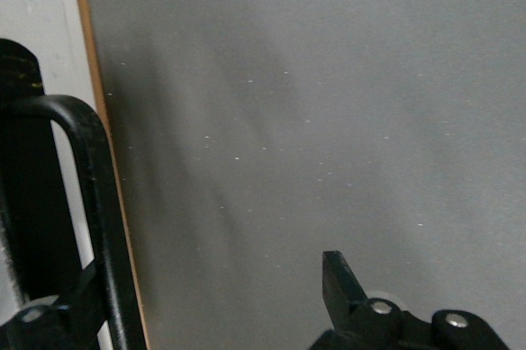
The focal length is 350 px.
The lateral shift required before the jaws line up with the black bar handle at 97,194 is 40 mm to the left.
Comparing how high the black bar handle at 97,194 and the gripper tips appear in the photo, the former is higher.
